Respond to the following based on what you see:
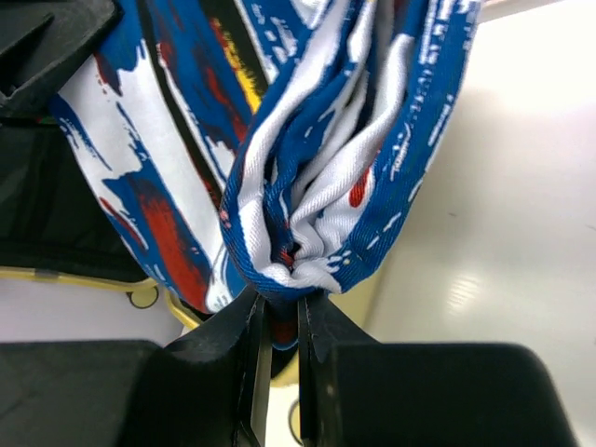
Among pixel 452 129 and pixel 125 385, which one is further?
pixel 452 129

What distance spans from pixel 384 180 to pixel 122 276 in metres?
0.63

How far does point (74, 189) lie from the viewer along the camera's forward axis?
57.3 cm

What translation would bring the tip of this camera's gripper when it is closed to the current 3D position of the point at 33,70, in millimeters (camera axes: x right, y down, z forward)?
(-142, -106, 52)

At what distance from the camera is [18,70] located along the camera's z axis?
0.20 metres

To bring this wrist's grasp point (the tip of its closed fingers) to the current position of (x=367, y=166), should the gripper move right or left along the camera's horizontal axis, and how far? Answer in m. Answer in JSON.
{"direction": "right", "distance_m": 0.028}

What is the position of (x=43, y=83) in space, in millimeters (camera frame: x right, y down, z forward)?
(-141, -79, 200)

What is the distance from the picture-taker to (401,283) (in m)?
0.43

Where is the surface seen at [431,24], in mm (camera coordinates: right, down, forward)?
(39, -59, 107)

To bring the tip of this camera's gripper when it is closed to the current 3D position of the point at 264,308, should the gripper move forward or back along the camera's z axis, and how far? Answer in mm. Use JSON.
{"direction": "back", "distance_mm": 44}

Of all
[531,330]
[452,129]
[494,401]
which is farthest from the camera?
[452,129]

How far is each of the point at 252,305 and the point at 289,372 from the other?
0.970 ft

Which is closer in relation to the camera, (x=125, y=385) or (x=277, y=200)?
(x=125, y=385)

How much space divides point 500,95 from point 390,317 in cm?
27.7

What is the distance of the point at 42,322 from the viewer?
65.4 cm

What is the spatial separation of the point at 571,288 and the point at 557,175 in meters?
0.10

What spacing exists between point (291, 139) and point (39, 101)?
0.17 metres

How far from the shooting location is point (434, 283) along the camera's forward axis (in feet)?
1.30

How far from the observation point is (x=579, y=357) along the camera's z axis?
28.8 centimetres

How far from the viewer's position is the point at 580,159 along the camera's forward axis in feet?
1.08

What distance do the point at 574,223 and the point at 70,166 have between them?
0.65 metres

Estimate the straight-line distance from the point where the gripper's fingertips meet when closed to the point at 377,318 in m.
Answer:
0.32

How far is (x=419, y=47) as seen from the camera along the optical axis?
0.365 ft

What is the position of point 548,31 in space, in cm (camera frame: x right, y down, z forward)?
(26.3, -20.6, 38.5)

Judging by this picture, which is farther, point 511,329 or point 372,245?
point 511,329

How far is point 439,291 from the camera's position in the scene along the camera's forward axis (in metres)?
0.39

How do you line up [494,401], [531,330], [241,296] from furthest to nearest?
[531,330] → [241,296] → [494,401]
